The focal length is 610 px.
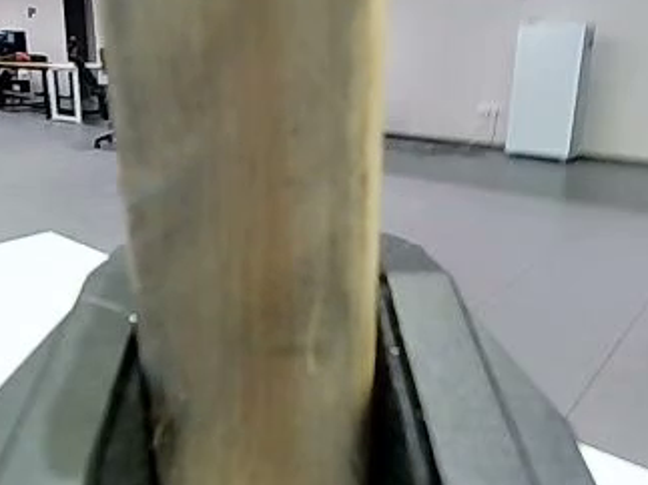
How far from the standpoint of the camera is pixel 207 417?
0.064 m

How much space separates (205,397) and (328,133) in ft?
0.098

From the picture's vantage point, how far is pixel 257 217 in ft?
0.183

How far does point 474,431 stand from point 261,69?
38mm

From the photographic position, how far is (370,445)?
0.224ft

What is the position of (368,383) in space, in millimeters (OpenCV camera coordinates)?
(5, 15, 66)

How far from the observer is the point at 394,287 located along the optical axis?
0.233ft

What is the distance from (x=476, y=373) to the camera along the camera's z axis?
0.207 ft

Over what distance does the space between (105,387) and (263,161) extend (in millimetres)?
27

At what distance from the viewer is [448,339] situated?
6.6cm

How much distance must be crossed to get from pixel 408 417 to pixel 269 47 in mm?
37

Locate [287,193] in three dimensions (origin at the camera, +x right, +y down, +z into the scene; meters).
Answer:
(-0.003, -0.005, 0.055)

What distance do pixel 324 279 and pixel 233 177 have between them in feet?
0.043

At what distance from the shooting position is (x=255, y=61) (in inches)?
2.06

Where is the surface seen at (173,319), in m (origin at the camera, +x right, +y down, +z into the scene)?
(-0.015, 0.008, 0.060)

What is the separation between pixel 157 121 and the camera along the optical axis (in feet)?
0.179

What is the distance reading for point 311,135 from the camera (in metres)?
0.055
